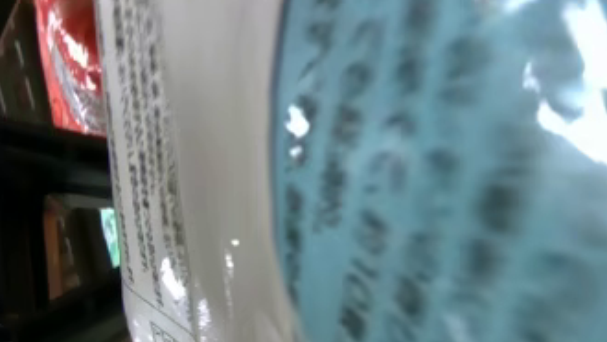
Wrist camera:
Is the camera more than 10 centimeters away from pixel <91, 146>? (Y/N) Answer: Y
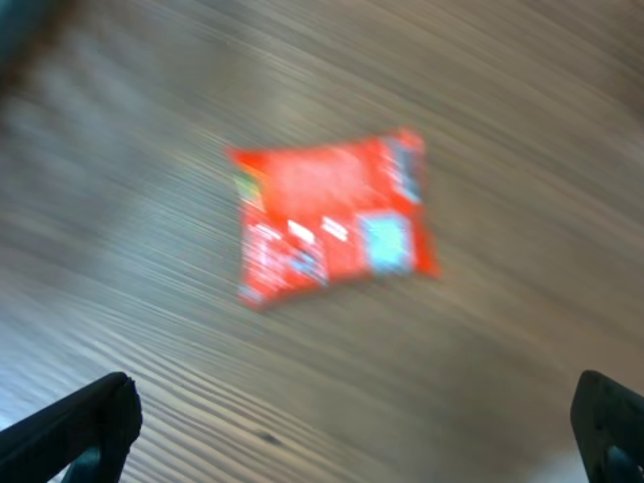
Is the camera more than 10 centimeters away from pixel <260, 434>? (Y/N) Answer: Y
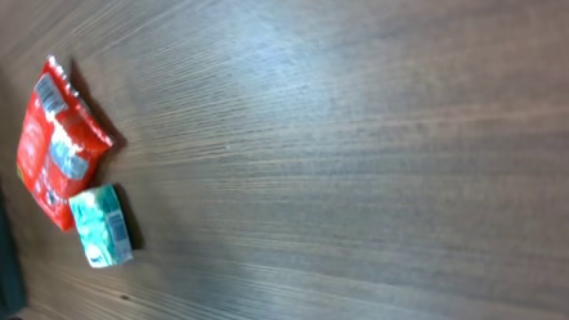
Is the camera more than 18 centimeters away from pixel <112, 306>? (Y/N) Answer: Y
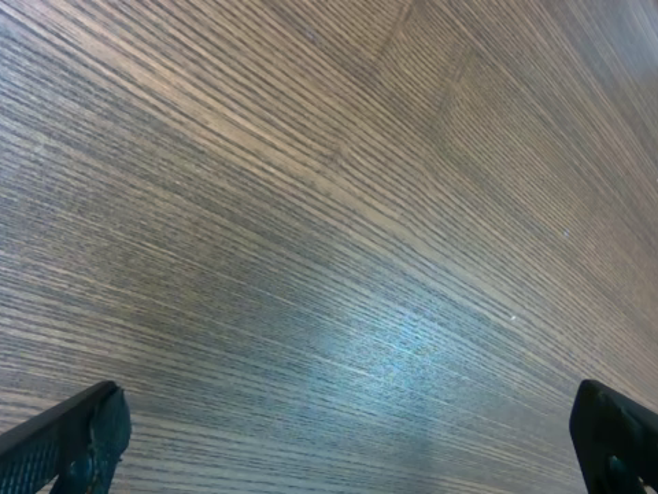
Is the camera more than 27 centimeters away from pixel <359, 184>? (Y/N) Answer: N
